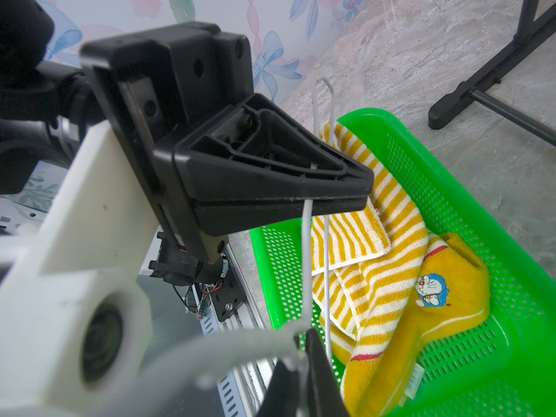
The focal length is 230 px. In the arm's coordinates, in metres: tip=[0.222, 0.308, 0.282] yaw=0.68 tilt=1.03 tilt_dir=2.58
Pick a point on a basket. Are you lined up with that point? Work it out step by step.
Basket: pixel (529, 325)
Going straight down, the gripper lands at: (308, 342)
Gap right in the image ≈ 0.120 m
Gap up in the image ≈ 0.013 m
Image right, in the arm's axes = (cos(yaw), sin(yaw)) = (cos(0.68), sin(0.68)) = (0.778, 0.629)
Image up, in the arm's axes = (-sin(yaw), cos(yaw)) = (-0.629, 0.778)
Move = gap right × image right + gap up × image up = 0.120 × (0.778, 0.629) + 0.013 × (-0.629, 0.778) = (0.085, 0.086) m
Goal = tip + move = (0.222, 0.308) + (0.085, 0.086) = (0.307, 0.394) m
Distance to move = √(0.085² + 0.086²) = 0.121 m
Lined up (within 0.02 m)? 0.121 ≥ 0.02, so no
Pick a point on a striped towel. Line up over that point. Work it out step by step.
Striped towel: pixel (378, 288)
Going straight down, the gripper lands at: (308, 342)
Gap right in the image ≈ -0.006 m, after correcting for the viewing angle (in raw pixels, the point is right of the landing spot)
Gap up in the image ≈ 0.048 m
Image right, in the arm's axes = (cos(yaw), sin(yaw)) = (cos(0.68), sin(0.68)) = (0.778, 0.629)
Image up, in the arm's axes = (-sin(yaw), cos(yaw)) = (-0.629, 0.778)
Move = gap right × image right + gap up × image up = -0.006 × (0.778, 0.629) + 0.048 × (-0.629, 0.778) = (-0.035, 0.034) m
Goal = tip + move = (0.222, 0.308) + (-0.035, 0.034) = (0.187, 0.342) m
Distance to move = √((-0.035)² + 0.034²) = 0.049 m
Lined up before the move (within 0.02 m)? 0.049 ≥ 0.02, so no
